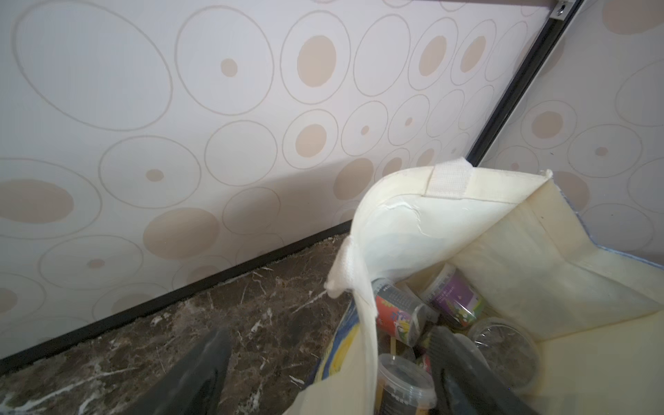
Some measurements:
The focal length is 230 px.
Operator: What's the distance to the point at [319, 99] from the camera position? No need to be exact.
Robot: 14 in
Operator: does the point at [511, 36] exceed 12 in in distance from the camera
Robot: yes
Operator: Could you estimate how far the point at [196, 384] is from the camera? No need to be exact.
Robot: 3 in
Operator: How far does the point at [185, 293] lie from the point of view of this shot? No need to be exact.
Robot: 16 in
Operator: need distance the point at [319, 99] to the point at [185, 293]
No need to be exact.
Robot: 15 in
